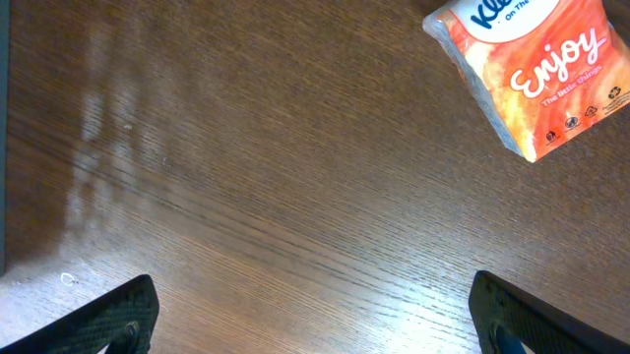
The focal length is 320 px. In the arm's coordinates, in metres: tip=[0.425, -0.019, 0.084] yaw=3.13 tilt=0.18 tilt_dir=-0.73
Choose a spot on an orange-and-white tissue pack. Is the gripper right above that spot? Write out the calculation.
Orange-and-white tissue pack: pixel (536, 50)
Where the gripper would land: (336, 184)
Error right in the picture ≈ 0.073 m
Error up in the picture ≈ 0.070 m
Picture right, in the arm's axes = (cos(yaw), sin(yaw)) = (cos(3.13), sin(3.13)) = (-1.000, 0.012)
Picture up, in the arm's axes = (-sin(yaw), cos(yaw)) = (-0.012, -1.000)
Move = error right × picture right + error up × picture up = 0.073 × (-1.000, 0.012) + 0.070 × (-0.012, -1.000) = (-0.074, -0.069) m
New position = tip + move = (0.425, -0.019) + (-0.074, -0.069) = (0.351, -0.088) m
Length of the move = √((-0.074)² + (-0.069)²) = 0.101 m
Lined up (within 0.02 m)? 0.101 ≥ 0.02, so no
